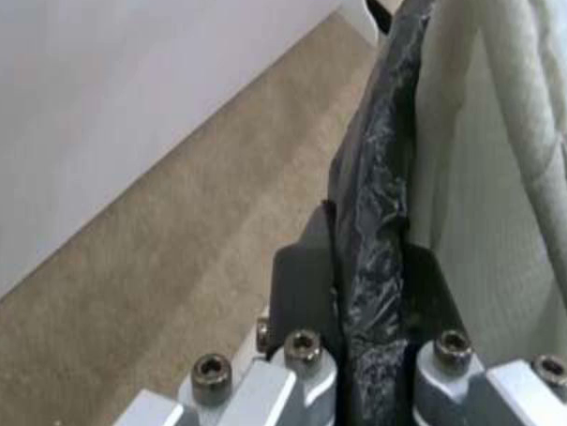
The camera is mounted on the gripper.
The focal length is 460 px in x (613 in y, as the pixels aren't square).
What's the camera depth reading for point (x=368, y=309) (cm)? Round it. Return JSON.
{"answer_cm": 10}
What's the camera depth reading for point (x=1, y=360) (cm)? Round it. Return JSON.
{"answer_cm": 47}
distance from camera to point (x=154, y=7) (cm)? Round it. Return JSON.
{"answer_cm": 48}
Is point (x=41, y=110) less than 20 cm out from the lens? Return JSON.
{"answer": false}
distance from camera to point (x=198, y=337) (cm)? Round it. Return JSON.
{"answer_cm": 59}
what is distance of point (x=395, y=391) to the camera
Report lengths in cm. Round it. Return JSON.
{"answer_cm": 9}
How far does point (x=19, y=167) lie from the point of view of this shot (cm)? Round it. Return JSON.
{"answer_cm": 42}
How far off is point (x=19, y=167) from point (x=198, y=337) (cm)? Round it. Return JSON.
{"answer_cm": 26}
